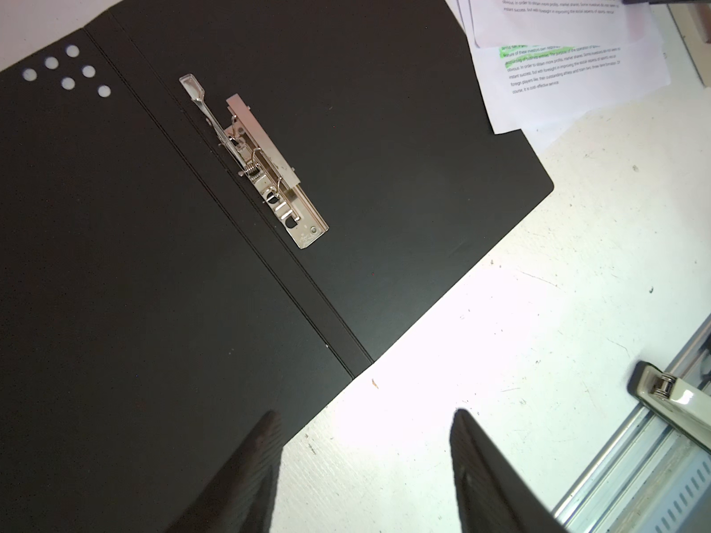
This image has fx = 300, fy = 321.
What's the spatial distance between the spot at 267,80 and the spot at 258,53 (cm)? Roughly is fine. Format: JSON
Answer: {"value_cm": 2}
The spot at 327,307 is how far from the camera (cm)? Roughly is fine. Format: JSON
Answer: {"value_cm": 24}
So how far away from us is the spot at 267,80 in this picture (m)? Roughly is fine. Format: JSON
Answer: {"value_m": 0.23}
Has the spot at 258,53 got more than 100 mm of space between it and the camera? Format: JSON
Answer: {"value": true}
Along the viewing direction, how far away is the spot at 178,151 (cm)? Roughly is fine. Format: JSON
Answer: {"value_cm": 22}
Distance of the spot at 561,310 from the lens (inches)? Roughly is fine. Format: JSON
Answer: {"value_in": 11}
